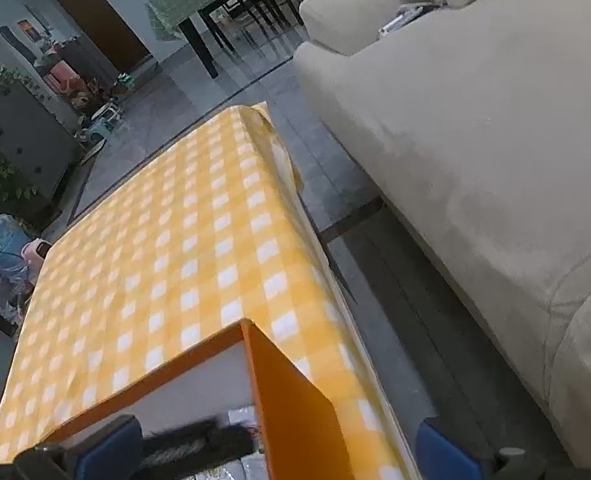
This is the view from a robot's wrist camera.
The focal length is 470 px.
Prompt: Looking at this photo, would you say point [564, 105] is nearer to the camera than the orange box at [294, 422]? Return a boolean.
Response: false

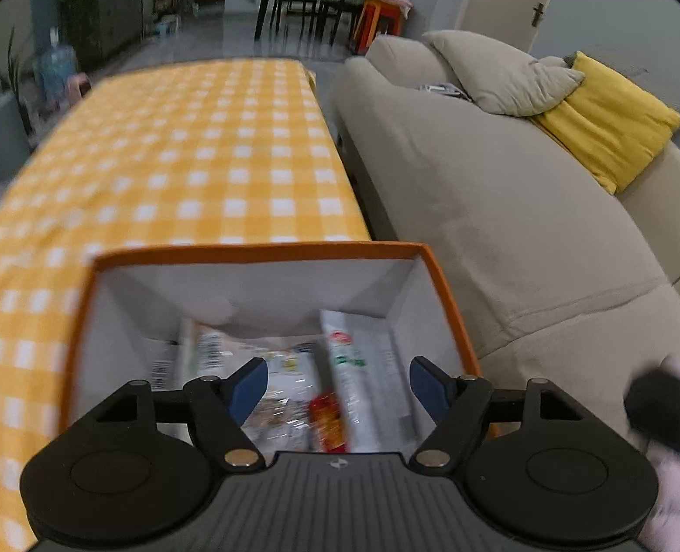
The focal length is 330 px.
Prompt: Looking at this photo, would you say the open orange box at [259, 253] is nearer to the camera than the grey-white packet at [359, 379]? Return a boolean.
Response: true

